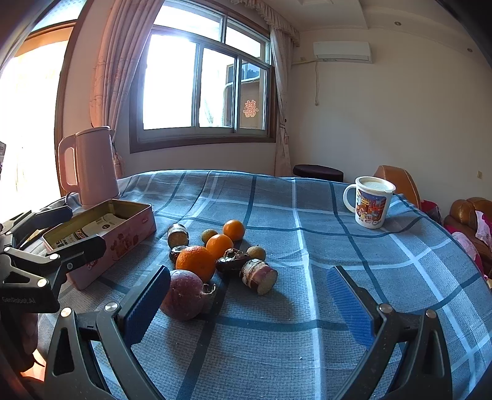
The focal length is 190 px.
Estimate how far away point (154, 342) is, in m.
0.129
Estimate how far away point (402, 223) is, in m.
0.317
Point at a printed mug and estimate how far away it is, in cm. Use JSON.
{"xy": [372, 202], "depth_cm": 33.0}
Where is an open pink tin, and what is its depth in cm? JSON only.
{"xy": [123, 242], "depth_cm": 24.4}
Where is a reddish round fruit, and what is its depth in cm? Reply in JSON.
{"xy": [184, 294], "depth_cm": 14.9}
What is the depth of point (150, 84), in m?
1.038
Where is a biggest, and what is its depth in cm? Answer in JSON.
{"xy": [196, 262], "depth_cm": 19.8}
